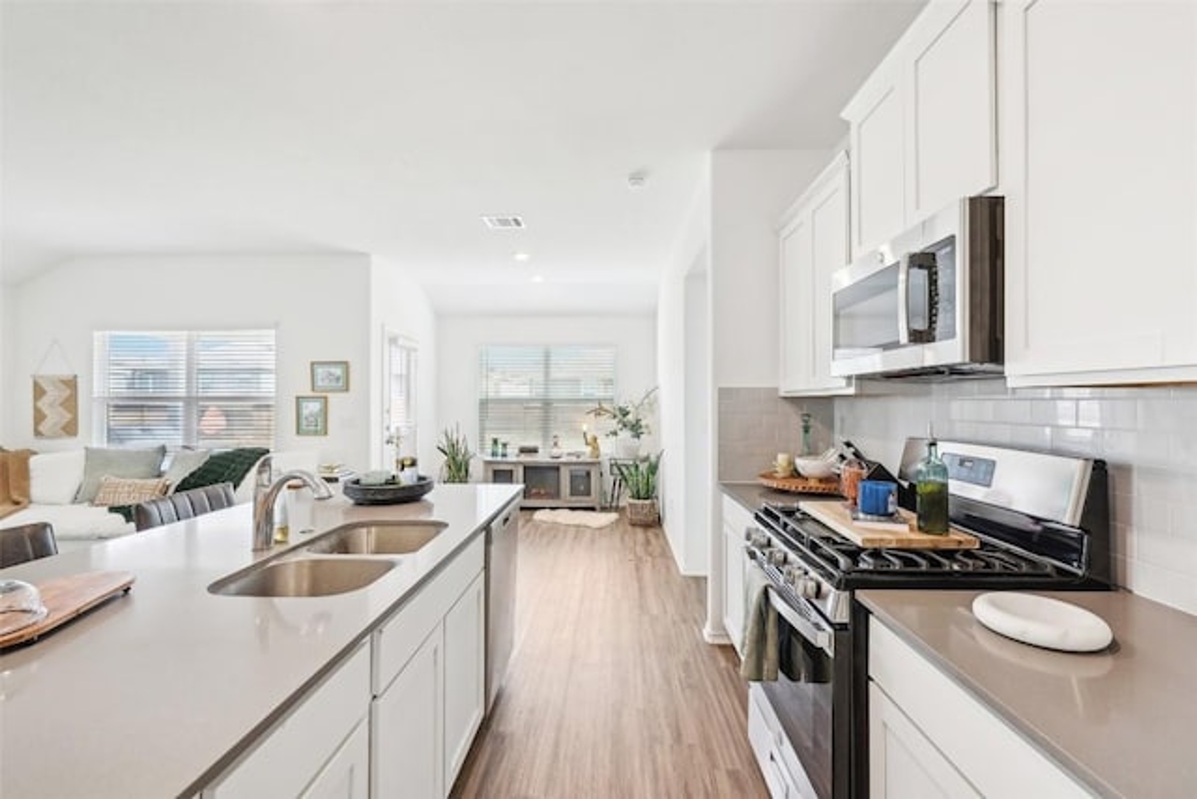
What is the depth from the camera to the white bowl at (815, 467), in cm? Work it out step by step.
Opposite edges: (794, 466), (836, 466)
True size across the line of sight ≈ 19.1 cm
Size in the image = 836 - 794 = 42 px
Focal length ≈ 550 px
Distance = focal length · true size / size in the image = 550 · 19.1 / 42 = 250.1 cm
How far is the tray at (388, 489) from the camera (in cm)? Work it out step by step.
Opposite edges: (342, 491), (432, 489)
True size across the line of sight ≈ 37.8 cm
Size in the image = √((432 - 342)² + (491 - 489)²) = 90 px
Distance = focal length · true size / size in the image = 550 · 37.8 / 90 = 231.0 cm
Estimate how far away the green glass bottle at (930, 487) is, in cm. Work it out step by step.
Opposite edges: (931, 439), (933, 535)
True size across the line of sight ≈ 26.9 cm
Size in the image = √((933 - 931)² + (535 - 439)²) = 96 px
Distance = focal length · true size / size in the image = 550 · 26.9 / 96 = 154.1 cm
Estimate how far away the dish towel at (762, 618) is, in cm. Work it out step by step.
Opposite edges: (759, 568), (759, 682)
True size across the line of sight ≈ 34.8 cm
Size in the image = 682 - 568 = 114 px
Distance = focal length · true size / size in the image = 550 · 34.8 / 114 = 167.9 cm
